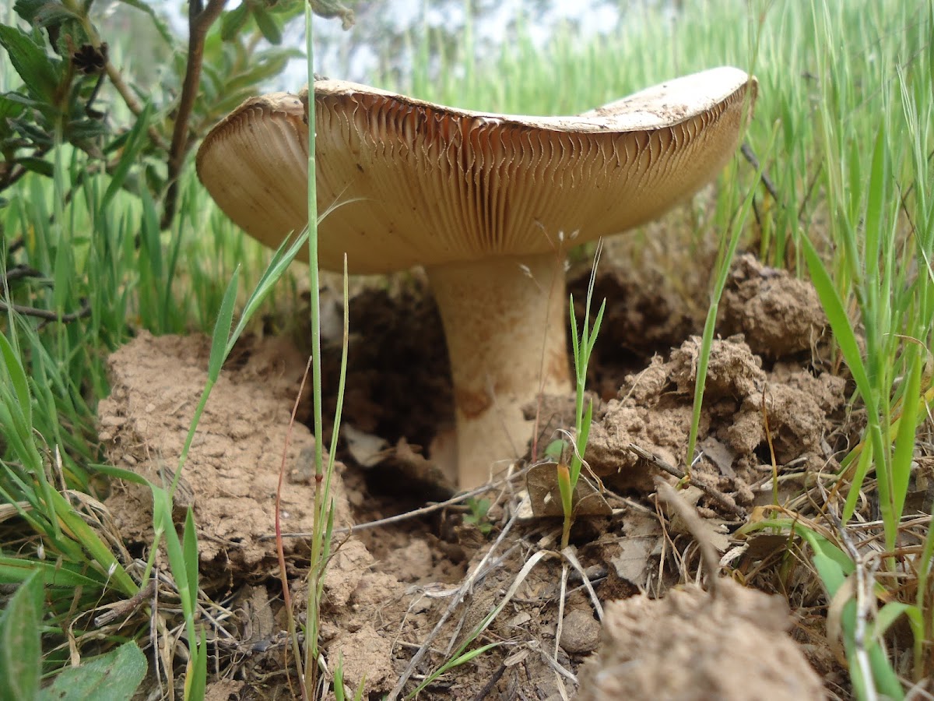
Quick one: is the dirt clod at 215,447 under 0.03 m wide? no
Quick one: is the mushroom under 0.078 m wide? no
Depth of the dirt clod at 215,447 from the viewer? In metres, please. 0.157 m
